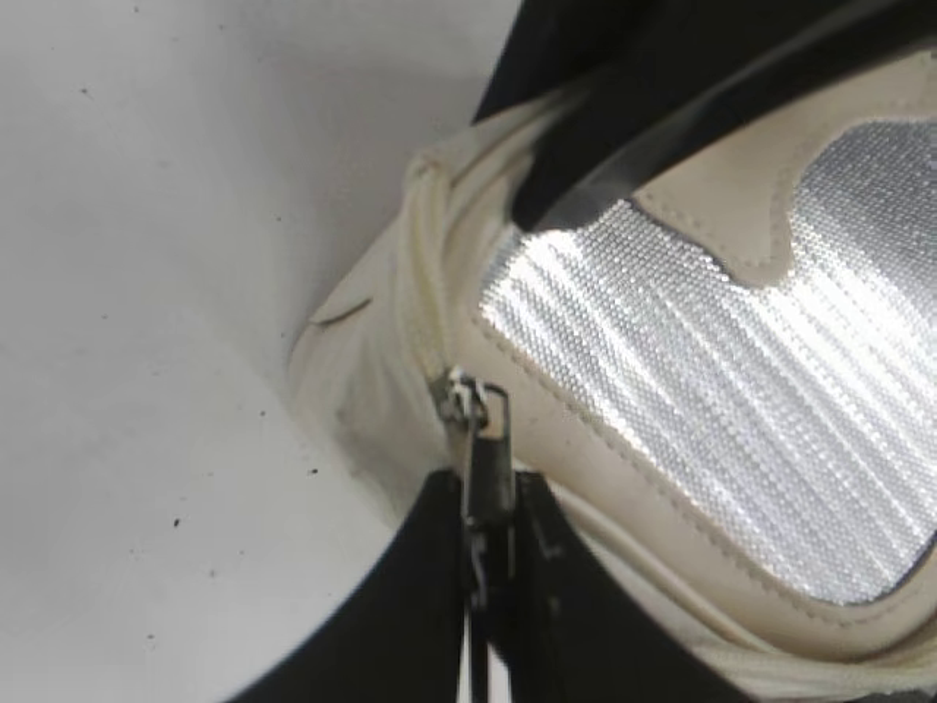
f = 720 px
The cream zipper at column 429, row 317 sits 4 cm from the gripper's fingertips.
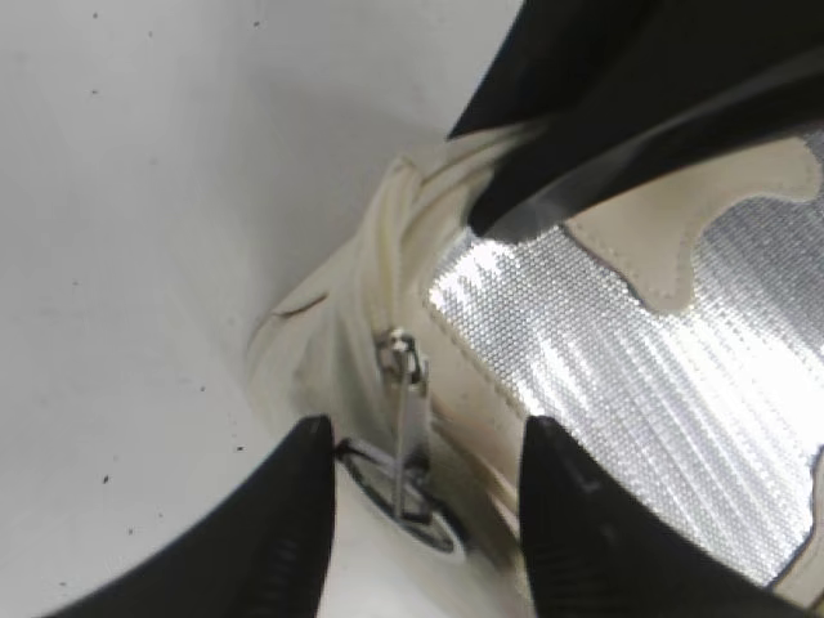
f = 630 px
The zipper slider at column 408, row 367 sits 2 cm from the gripper's fingertips.
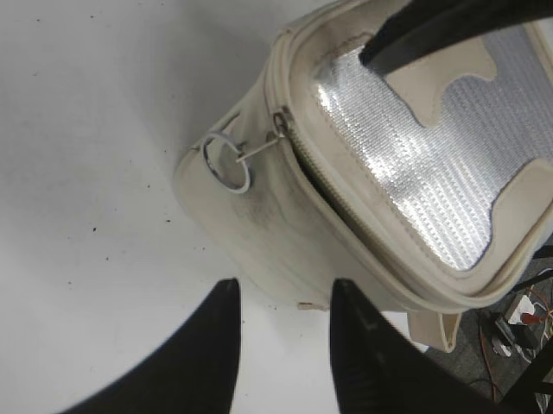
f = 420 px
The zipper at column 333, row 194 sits 6 cm from the gripper's fingertips.
